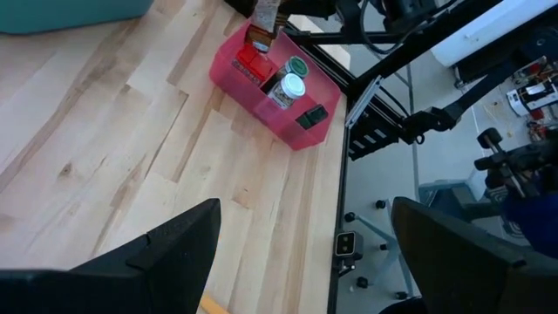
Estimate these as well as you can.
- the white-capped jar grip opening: 1.6 inches
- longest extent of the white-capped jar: 2.3 inches
